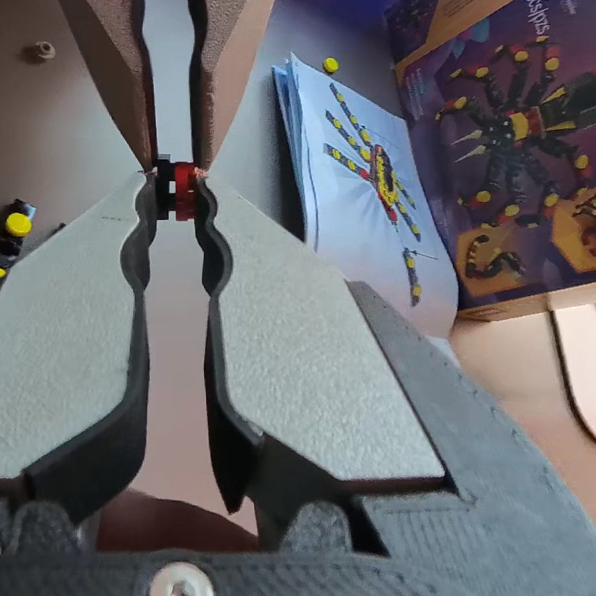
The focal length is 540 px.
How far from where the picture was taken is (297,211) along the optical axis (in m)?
0.26

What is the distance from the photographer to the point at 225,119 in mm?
129

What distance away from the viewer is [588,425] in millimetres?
366

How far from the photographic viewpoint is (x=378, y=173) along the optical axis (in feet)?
0.94

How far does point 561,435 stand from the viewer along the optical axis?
1.155 feet

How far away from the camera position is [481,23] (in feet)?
0.98

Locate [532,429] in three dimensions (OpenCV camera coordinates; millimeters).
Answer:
(117, 65, 335)

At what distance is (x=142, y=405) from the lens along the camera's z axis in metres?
0.07

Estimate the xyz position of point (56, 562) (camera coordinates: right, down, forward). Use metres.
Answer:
(-0.024, 0.025, 0.052)

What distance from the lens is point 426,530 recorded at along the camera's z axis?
0.07 meters

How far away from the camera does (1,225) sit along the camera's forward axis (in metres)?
0.16
